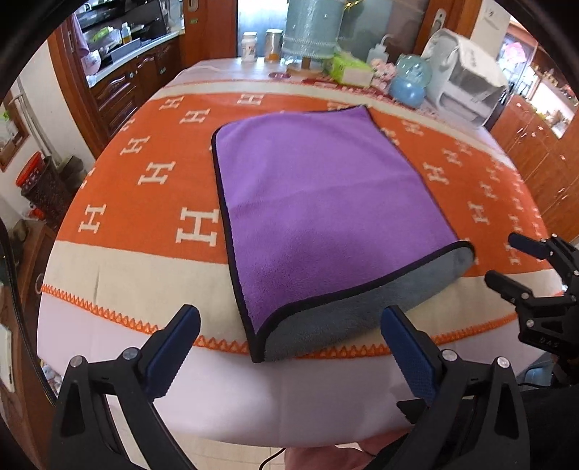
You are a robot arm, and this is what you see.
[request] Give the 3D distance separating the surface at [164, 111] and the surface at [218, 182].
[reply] 27.2 cm
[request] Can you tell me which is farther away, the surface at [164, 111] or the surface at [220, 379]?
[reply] the surface at [164, 111]
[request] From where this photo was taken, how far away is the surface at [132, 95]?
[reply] 97.3 cm
